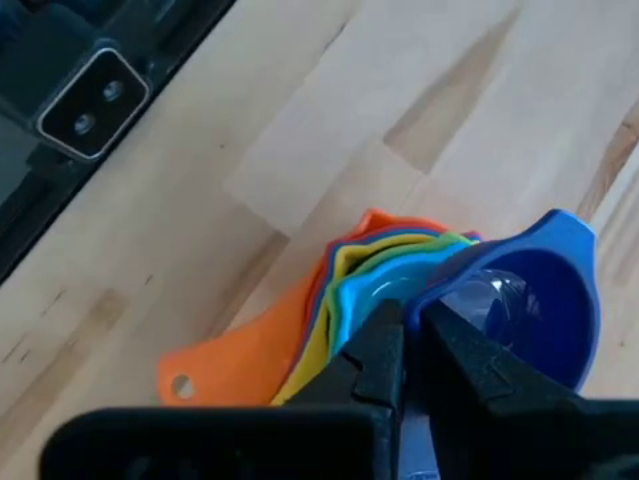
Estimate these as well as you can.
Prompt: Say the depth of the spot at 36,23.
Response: Looks like 6.6 in.

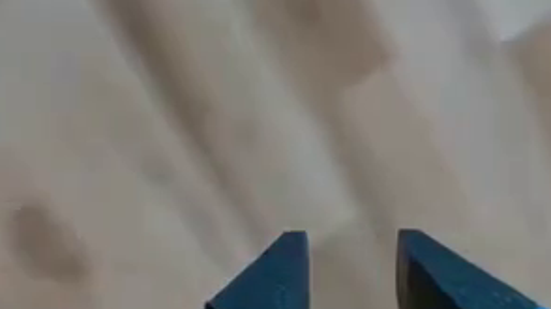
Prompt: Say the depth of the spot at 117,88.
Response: Looks like 8.7 in.

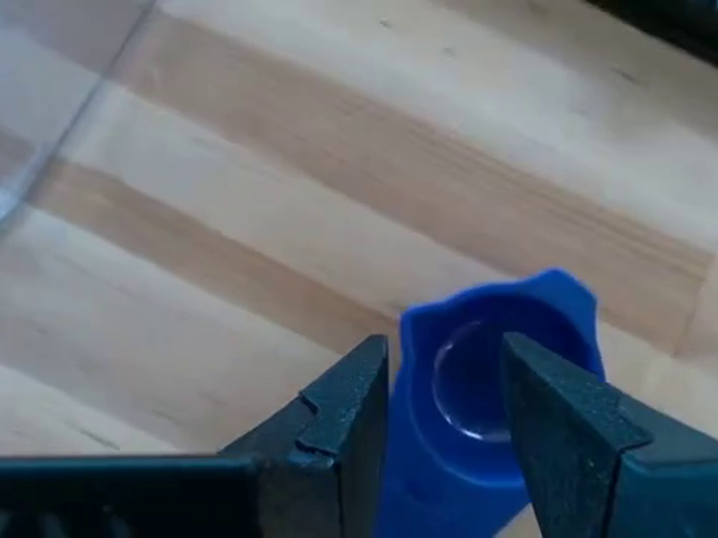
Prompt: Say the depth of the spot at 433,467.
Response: Looks like 4.9 in.

